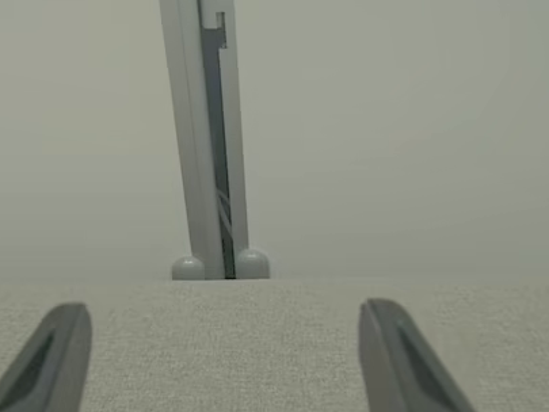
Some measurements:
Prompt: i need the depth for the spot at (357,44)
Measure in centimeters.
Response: About 69 cm from the camera.

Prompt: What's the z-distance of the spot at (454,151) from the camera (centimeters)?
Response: Around 73 cm.

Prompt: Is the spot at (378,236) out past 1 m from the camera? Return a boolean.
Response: False

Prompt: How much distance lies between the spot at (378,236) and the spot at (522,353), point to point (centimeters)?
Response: ~41 cm

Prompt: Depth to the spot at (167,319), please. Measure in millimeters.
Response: Approximately 411 mm.

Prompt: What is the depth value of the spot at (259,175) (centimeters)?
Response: Approximately 75 cm.

